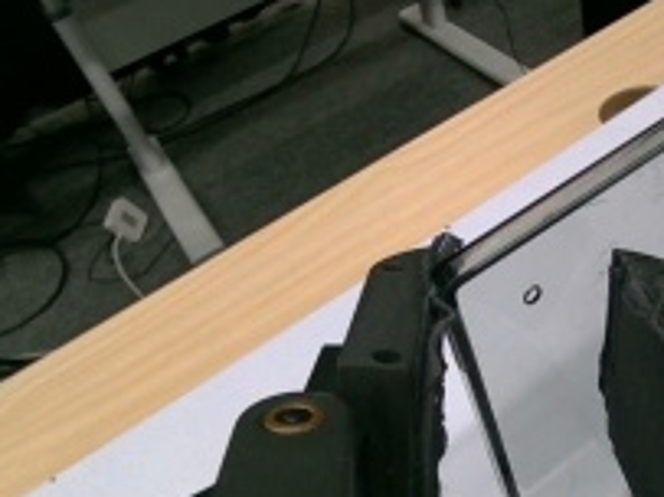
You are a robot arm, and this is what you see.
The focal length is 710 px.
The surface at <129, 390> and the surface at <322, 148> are 127.9 centimetres apart.
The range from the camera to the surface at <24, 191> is 153.2 centimetres.
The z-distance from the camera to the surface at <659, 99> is 35.7 centimetres.
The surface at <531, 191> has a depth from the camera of 34.0 centimetres.
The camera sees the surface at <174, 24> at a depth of 158.3 centimetres.
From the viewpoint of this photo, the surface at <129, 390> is 36.2 centimetres away.
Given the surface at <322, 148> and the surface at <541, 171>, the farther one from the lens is the surface at <322, 148>.
